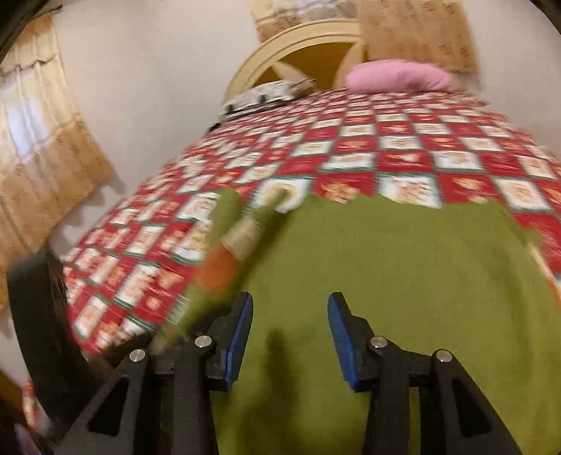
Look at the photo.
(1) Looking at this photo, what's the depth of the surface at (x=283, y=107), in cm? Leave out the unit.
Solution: 110.8
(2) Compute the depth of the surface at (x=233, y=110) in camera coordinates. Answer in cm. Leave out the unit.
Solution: 132.8
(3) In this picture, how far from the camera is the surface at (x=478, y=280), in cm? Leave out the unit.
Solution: 12.8
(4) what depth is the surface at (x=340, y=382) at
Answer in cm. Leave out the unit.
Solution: 11.7
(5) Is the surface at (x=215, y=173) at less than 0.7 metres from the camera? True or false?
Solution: true
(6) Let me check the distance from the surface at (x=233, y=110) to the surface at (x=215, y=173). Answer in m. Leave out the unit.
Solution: 1.021
